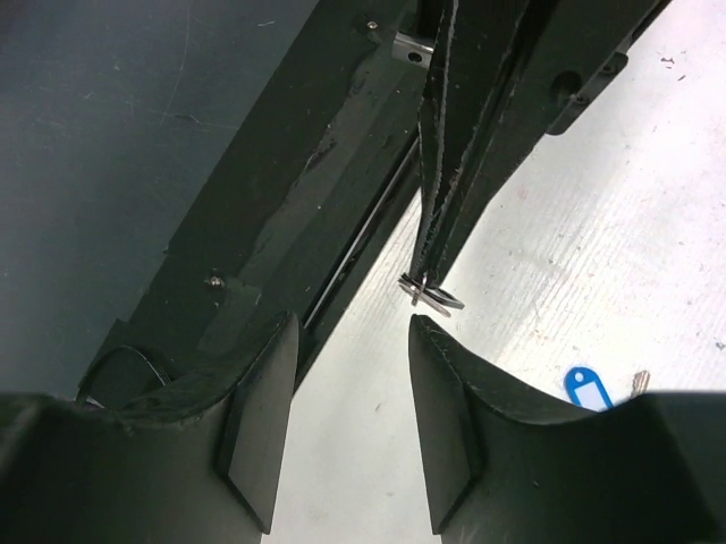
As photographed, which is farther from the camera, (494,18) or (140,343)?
(140,343)

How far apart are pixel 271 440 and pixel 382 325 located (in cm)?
21.9

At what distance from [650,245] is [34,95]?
54.1 centimetres

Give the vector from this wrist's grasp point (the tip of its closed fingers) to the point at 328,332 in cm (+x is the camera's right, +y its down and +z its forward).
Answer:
(-2.1, 2.7, 18.3)

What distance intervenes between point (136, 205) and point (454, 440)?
14.58 inches

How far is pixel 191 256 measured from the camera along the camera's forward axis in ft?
1.181

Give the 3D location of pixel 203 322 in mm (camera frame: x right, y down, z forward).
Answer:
(-123, 41, 349)

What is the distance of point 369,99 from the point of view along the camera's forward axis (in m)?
0.352

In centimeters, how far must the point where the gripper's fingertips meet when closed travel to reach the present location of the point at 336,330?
18.2

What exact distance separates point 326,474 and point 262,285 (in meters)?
0.146

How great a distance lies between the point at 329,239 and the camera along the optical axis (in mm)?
341

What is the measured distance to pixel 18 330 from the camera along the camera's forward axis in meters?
0.381

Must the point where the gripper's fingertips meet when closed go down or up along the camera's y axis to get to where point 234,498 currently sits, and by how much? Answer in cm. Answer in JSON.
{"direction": "down", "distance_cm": 2.0}

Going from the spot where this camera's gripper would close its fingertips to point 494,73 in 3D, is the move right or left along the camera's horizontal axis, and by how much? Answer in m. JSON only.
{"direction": "right", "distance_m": 0.040}

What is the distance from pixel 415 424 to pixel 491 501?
0.837ft

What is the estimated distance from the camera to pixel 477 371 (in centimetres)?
9.4

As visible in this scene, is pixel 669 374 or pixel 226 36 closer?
pixel 669 374

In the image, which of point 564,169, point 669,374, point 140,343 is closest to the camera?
point 669,374

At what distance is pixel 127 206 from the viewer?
1.245 ft

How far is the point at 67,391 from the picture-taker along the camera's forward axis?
363 millimetres

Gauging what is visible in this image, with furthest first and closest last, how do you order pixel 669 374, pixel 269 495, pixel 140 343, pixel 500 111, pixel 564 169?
pixel 140 343 > pixel 564 169 > pixel 669 374 > pixel 500 111 > pixel 269 495

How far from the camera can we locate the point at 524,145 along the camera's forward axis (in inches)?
5.24

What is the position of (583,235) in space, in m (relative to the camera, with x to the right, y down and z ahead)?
(0.154, -0.024, 0.306)

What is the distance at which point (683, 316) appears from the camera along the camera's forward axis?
286mm

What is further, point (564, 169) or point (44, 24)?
point (44, 24)

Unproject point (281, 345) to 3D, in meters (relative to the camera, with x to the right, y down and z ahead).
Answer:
(-0.021, 0.020, 0.121)

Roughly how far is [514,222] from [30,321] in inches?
16.00
